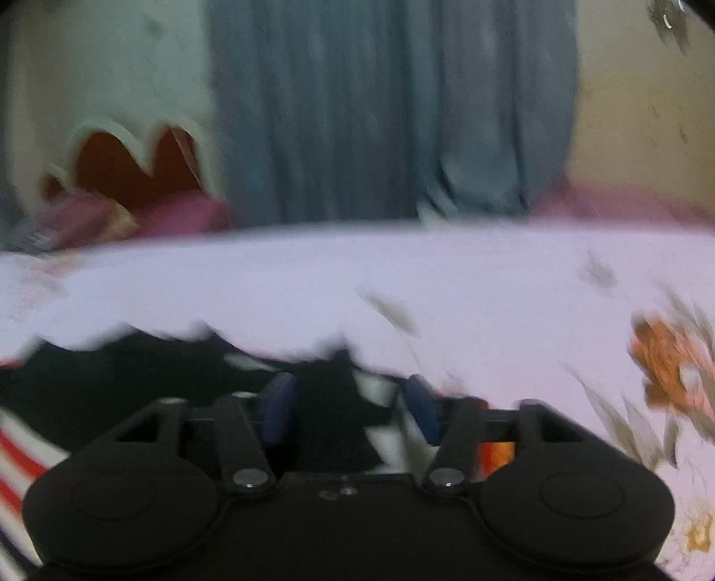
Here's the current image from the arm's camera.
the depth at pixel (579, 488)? 1.8 inches
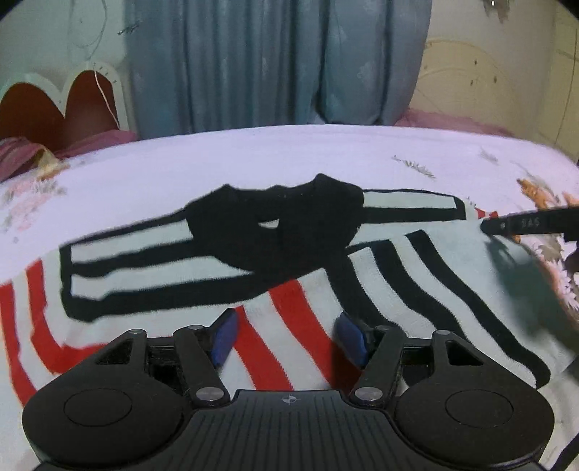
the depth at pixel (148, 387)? 2.3 inches
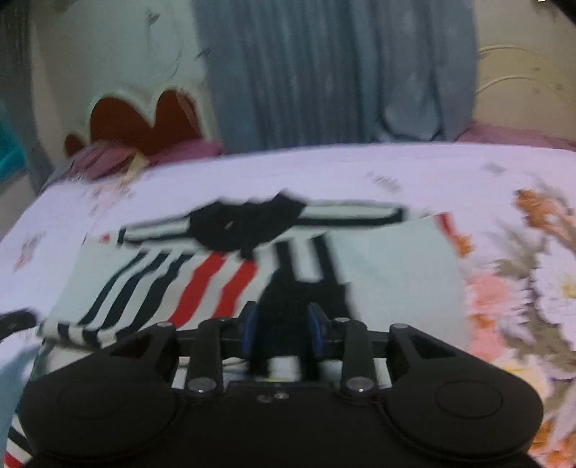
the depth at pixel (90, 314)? 9.6 inches
